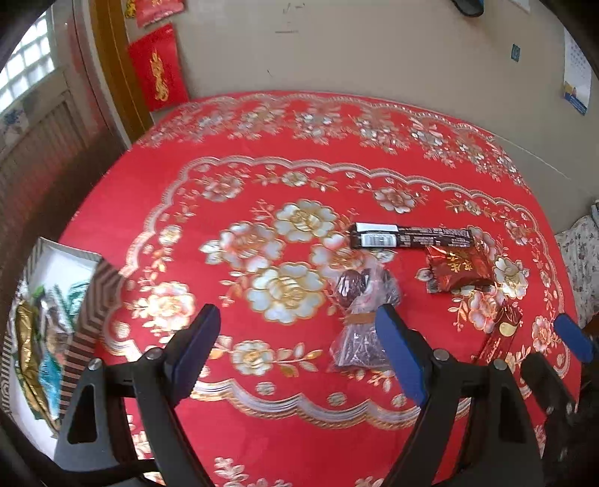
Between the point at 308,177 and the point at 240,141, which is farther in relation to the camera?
the point at 240,141

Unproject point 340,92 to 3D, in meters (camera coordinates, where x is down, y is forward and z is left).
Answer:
(-0.367, 0.450, -0.102)

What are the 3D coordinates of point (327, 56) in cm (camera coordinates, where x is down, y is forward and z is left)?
(-42.6, 38.0, -6.8)

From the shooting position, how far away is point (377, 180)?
26.2 cm

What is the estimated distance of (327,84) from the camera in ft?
1.443

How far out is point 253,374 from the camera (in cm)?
14.9

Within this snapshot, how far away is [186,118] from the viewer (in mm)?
405

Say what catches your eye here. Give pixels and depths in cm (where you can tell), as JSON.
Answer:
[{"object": "clear date bag", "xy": [361, 318]}, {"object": "red floral tablecloth", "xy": [157, 210], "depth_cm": 24.6}]

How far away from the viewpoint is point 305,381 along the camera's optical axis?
0.146 metres

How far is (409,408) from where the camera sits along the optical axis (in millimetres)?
126

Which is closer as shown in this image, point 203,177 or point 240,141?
point 203,177

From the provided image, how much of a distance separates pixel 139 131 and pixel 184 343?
29.58 inches

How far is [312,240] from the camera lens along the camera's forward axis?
0.214 meters

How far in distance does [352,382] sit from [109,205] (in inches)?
15.14

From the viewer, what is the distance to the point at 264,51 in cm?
38.5

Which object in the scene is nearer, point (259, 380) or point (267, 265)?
point (259, 380)

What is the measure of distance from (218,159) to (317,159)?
5.44 inches
